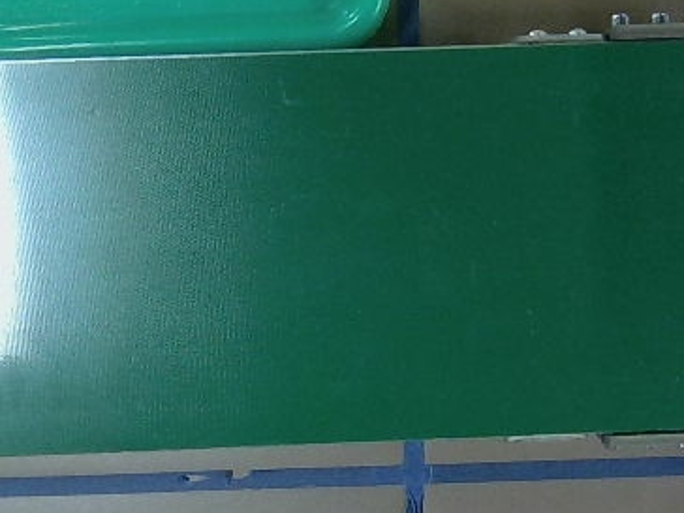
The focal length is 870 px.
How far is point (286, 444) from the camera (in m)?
0.345
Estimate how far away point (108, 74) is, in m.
0.316
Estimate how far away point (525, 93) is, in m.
0.319
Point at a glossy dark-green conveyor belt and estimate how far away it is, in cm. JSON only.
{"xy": [226, 250], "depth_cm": 32.9}
